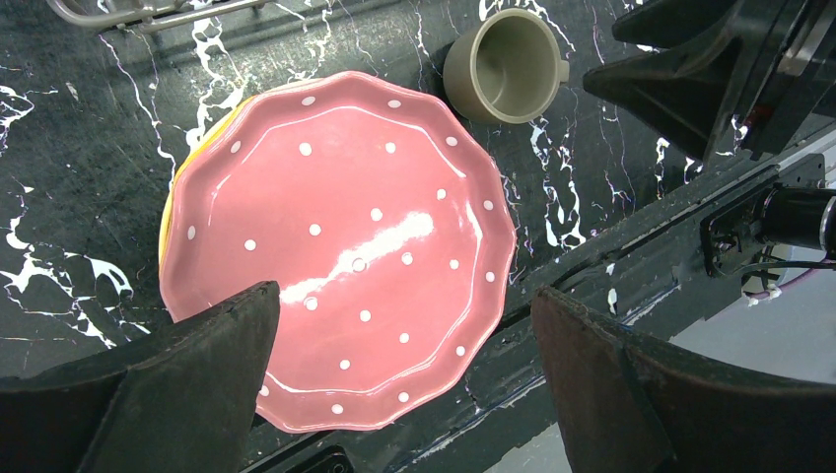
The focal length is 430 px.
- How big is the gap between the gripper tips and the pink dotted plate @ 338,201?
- roughly 0.10 metres
